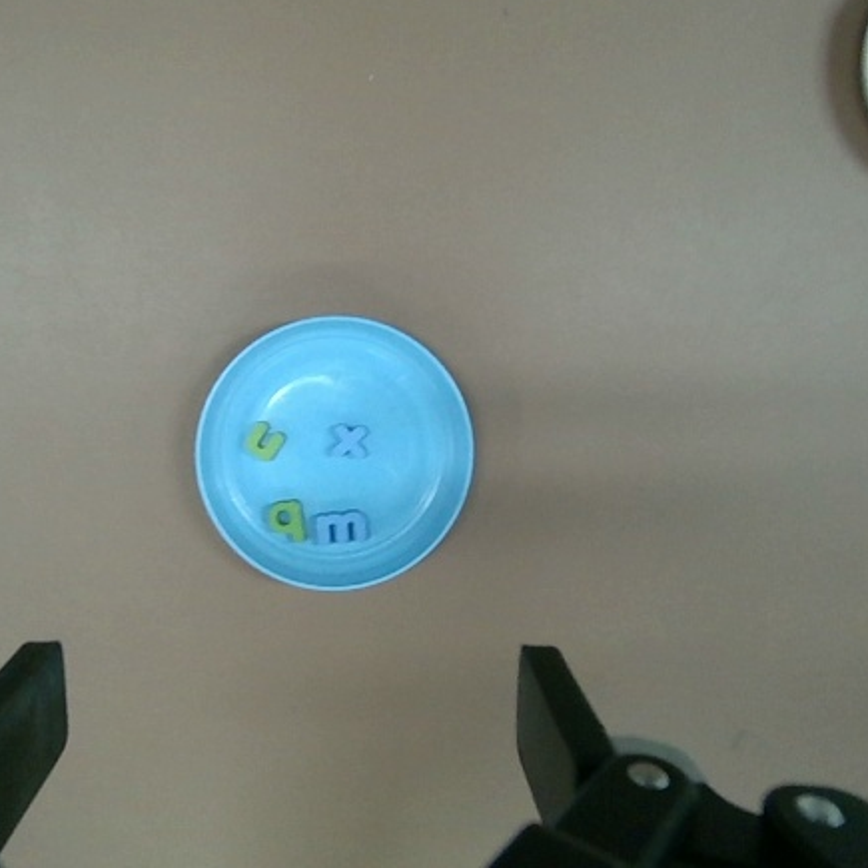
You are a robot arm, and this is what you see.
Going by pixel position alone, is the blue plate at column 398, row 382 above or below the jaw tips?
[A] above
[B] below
[A] above

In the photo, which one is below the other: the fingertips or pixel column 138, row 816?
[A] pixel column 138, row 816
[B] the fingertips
[A] pixel column 138, row 816

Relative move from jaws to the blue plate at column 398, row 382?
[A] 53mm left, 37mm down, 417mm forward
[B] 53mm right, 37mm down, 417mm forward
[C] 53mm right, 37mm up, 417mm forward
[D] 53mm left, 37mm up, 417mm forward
[C] 53mm right, 37mm up, 417mm forward

